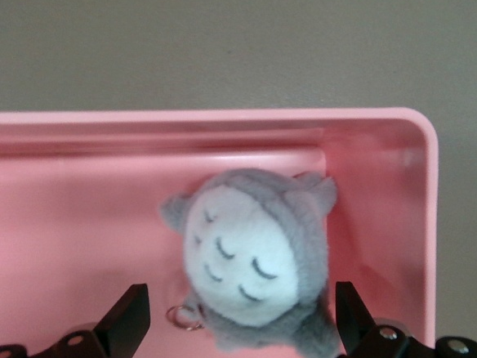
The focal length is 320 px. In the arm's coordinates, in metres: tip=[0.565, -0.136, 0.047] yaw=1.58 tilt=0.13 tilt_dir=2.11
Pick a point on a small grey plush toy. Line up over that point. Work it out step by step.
Small grey plush toy: pixel (251, 225)
Where the gripper would land: (242, 288)
Gap right in the picture ≈ 0.003 m
Gap up in the picture ≈ 0.038 m
Picture right, in the arm's axes = (cos(yaw), sin(yaw)) = (cos(1.58), sin(1.58)) = (-0.009, 1.000)
Picture up, in the arm's axes = (-sin(yaw), cos(yaw)) = (-1.000, -0.009)
Move = gap right × picture right + gap up × picture up = 0.003 × (-0.009, 1.000) + 0.038 × (-1.000, -0.009) = (-0.038, 0.003) m
New position = tip + move = (0.565, -0.136) + (-0.038, 0.003) = (0.527, -0.133) m
Length of the move = √((-0.038)² + 0.003²) = 0.038 m
Lined up to begin with (within 0.02 m)? 0.038 ≥ 0.02, so no
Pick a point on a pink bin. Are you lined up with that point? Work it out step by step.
Pink bin: pixel (87, 176)
Where the gripper would land: (242, 288)
Gap right in the picture ≈ -0.092 m
Gap up in the picture ≈ 0.058 m
Picture right, in the arm's axes = (cos(yaw), sin(yaw)) = (cos(1.58), sin(1.58)) = (-0.009, 1.000)
Picture up, in the arm's axes = (-sin(yaw), cos(yaw)) = (-1.000, -0.009)
Move = gap right × picture right + gap up × picture up = -0.092 × (-0.009, 1.000) + 0.058 × (-1.000, -0.009) = (-0.057, -0.093) m
New position = tip + move = (0.565, -0.136) + (-0.057, -0.093) = (0.508, -0.229) m
Length of the move = √((-0.057)² + (-0.093)²) = 0.109 m
Lined up (within 0.02 m)? 0.109 ≥ 0.02, so no
